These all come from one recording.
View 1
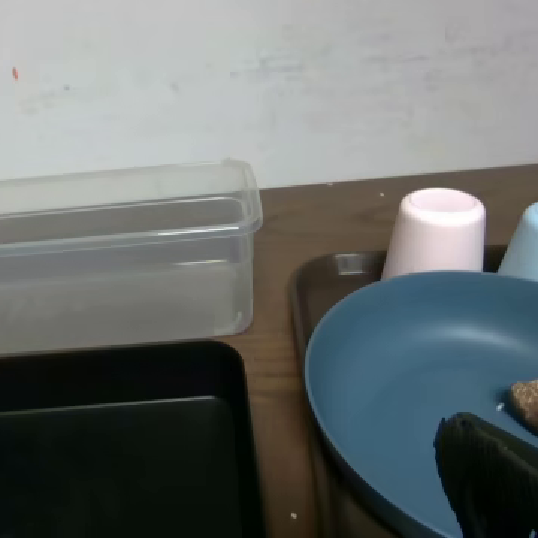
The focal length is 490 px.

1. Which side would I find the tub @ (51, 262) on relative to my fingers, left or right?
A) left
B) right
A
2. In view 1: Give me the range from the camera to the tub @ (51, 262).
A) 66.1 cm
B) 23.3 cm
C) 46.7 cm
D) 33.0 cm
D
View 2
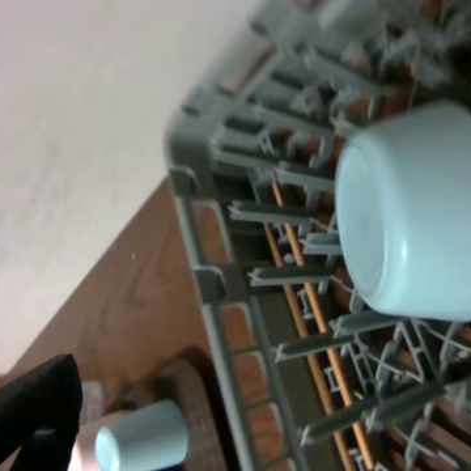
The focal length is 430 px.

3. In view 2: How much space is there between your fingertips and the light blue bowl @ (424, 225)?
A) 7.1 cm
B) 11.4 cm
B
